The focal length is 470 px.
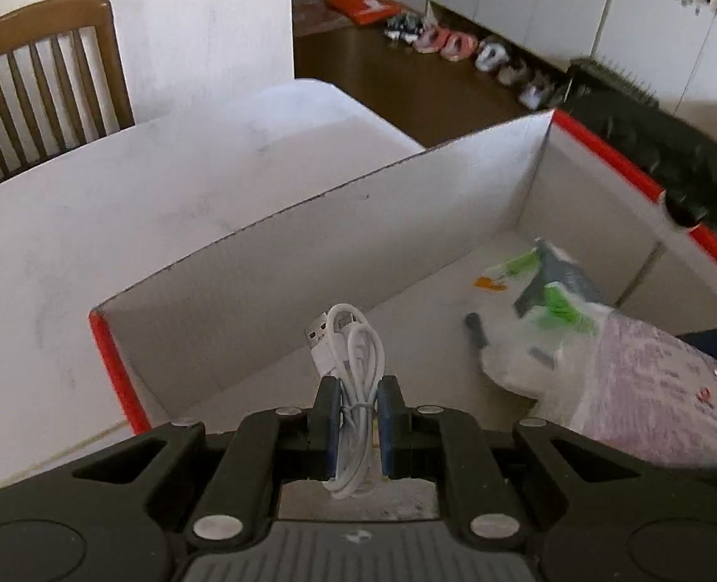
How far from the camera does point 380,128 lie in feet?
1.339

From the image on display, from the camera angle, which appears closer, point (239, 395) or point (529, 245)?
point (239, 395)

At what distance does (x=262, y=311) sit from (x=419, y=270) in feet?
0.363

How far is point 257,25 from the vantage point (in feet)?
3.328

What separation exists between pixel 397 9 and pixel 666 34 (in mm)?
1477

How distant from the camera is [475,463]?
0.253 ft

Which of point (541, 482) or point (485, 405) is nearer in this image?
point (541, 482)

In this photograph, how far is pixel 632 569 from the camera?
46 millimetres

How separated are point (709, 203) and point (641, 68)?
1396 mm

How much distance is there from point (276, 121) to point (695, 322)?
1.221ft

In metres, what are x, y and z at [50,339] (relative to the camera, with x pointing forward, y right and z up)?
(0.265, -0.204, -0.034)

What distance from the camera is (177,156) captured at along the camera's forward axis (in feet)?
1.225

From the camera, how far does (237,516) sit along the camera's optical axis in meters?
0.062

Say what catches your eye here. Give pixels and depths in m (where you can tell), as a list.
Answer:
- box (300,226): 0.202 m
- coiled white cable (351,359)

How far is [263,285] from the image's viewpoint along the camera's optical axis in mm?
214

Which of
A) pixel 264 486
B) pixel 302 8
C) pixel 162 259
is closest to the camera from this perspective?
pixel 264 486

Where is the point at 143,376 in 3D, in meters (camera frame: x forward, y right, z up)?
(0.201, -0.100, -0.041)

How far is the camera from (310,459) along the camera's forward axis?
94mm
